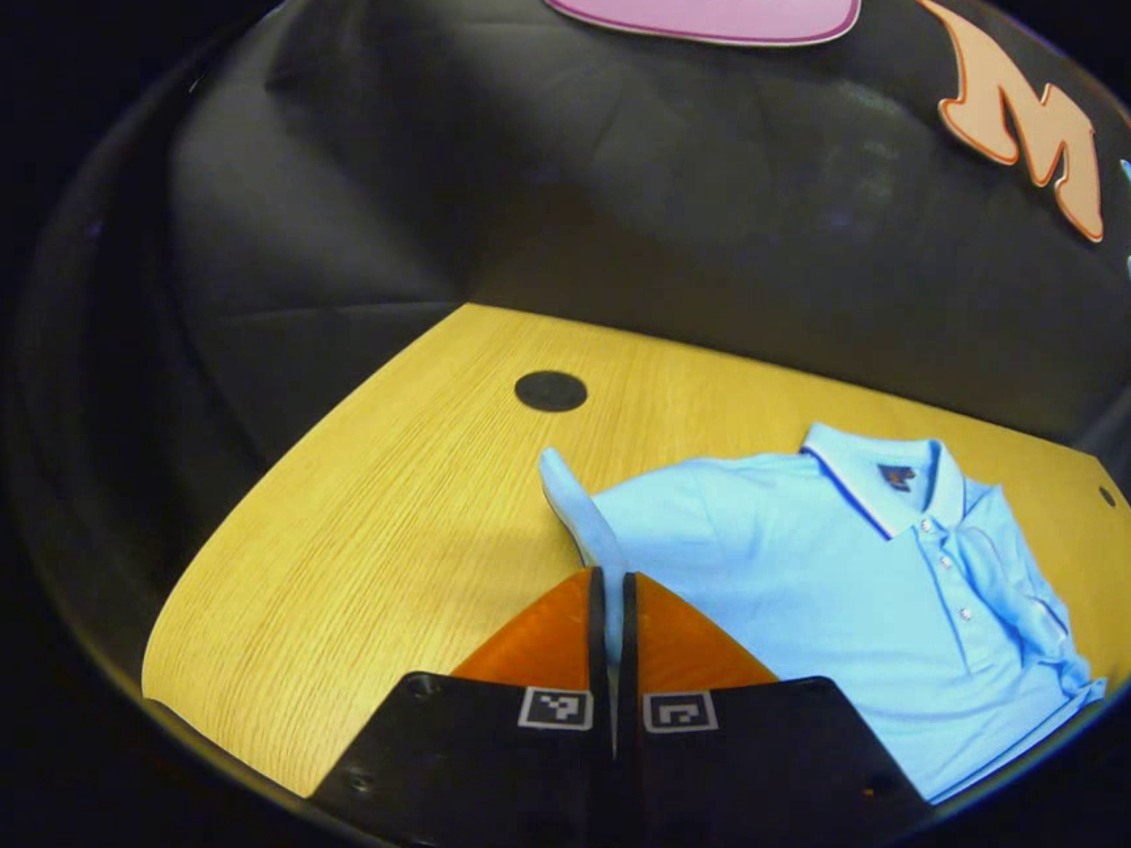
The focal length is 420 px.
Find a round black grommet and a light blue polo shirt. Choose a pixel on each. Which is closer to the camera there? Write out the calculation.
Round black grommet: at (551, 390), depth: about 29.5 cm
Light blue polo shirt: at (871, 586), depth: about 19.3 cm
Compare the depths: 19.3 < 29.5
Closer: light blue polo shirt
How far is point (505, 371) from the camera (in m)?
0.305
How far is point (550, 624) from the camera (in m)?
0.101
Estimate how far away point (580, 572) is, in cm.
13.9
